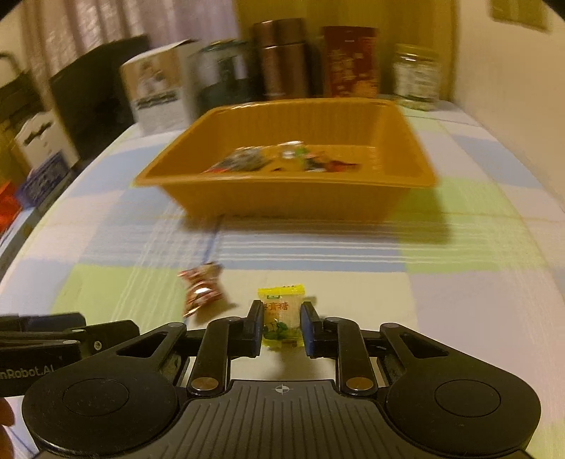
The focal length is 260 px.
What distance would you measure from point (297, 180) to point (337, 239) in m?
0.068

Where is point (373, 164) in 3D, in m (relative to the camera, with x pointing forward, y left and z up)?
(0.306, -0.113, 0.100)

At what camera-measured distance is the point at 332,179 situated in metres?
0.180

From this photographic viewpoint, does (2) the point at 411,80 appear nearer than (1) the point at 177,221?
No

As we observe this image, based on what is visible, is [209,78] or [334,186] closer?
[334,186]

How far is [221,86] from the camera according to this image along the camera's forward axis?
0.441 metres

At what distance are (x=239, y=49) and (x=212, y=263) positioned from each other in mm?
432

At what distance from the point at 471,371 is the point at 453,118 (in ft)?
1.816

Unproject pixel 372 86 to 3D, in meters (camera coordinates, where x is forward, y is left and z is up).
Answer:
(0.433, -0.176, 0.311)

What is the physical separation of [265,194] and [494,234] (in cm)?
23.2

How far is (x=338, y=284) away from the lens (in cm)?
19.5

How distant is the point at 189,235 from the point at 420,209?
23.5 centimetres

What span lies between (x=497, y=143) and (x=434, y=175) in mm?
353

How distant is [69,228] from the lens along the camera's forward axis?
0.296m

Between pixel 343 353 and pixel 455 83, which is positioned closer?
pixel 343 353

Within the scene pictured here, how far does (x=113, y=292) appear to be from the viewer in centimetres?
21.2

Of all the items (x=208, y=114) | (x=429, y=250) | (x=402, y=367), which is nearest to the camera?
(x=402, y=367)

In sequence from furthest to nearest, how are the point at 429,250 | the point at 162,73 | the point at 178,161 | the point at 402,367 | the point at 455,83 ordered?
the point at 455,83 > the point at 162,73 > the point at 178,161 > the point at 429,250 > the point at 402,367

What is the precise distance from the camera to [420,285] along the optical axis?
0.182 m

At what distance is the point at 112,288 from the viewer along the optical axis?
21.6 cm

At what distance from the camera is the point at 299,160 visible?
12.51 inches

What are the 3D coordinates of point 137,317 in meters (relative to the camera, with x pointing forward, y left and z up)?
(0.193, 0.122, -0.062)

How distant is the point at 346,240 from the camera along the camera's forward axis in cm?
22.4
